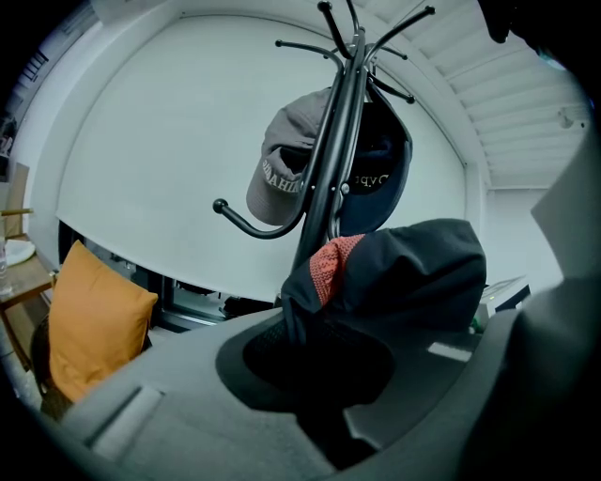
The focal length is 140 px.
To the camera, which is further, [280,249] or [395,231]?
[280,249]

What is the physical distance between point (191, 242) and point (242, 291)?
0.860 ft

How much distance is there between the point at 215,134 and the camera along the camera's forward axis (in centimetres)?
42.0

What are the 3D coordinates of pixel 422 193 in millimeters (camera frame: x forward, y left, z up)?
(772, -837, 311)

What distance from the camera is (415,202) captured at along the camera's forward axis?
29.58 inches

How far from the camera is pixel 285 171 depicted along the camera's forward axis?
0.179m

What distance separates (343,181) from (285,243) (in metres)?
0.416

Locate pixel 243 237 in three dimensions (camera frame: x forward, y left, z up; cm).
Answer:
(48.8, 20.3, 0.7)

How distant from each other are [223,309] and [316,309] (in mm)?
926

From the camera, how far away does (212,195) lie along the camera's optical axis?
0.444 meters

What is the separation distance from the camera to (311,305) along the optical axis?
94 millimetres

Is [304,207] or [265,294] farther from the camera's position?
[265,294]

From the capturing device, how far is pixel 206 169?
0.427 m

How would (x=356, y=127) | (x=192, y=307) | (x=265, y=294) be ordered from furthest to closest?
(x=192, y=307) → (x=265, y=294) → (x=356, y=127)

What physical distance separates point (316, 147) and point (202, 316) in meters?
0.963

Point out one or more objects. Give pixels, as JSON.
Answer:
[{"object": "fabric", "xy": [413, 273]}]

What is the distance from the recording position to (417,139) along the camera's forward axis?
2.443ft

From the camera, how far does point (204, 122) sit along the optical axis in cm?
39.9
